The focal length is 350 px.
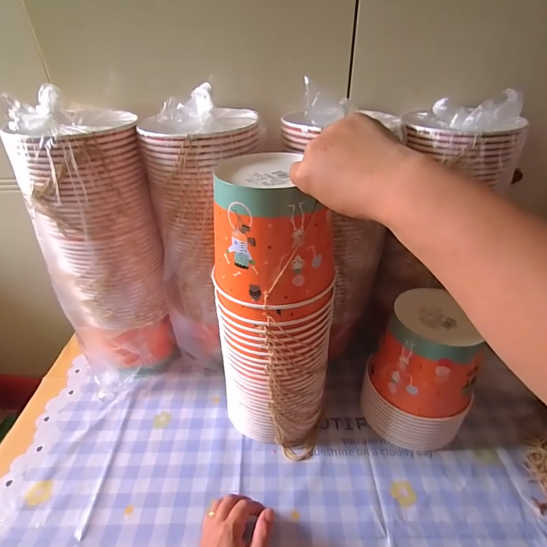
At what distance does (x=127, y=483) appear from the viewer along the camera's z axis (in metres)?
0.499

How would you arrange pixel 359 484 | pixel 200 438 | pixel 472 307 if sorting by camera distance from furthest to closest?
pixel 200 438 → pixel 359 484 → pixel 472 307

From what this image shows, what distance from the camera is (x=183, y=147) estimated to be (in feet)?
1.456

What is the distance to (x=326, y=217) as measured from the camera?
38.7 cm

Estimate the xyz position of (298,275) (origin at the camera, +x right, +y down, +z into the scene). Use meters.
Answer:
(0.028, 0.004, 0.388)

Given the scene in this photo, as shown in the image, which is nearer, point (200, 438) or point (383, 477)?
point (383, 477)

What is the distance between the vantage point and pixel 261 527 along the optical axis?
0.393 meters

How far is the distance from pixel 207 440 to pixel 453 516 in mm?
379

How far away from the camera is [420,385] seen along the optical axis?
478 millimetres

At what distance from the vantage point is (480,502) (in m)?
0.478

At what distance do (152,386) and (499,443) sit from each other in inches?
24.39

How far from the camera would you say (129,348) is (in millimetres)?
623

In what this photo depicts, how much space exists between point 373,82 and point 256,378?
535 mm

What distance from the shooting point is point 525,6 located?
2.079 ft

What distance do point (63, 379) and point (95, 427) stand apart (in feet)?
0.503

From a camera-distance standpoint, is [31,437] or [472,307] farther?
[31,437]

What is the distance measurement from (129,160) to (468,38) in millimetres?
634

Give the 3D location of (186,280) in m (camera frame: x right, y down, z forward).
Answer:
(-0.139, 0.013, 0.552)

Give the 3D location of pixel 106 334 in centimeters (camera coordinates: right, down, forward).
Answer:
(-29.0, 10.8, 59.5)

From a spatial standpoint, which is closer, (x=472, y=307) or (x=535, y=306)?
(x=535, y=306)

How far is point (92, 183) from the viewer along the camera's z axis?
0.453m

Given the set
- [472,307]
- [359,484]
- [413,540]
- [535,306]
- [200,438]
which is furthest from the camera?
[200,438]
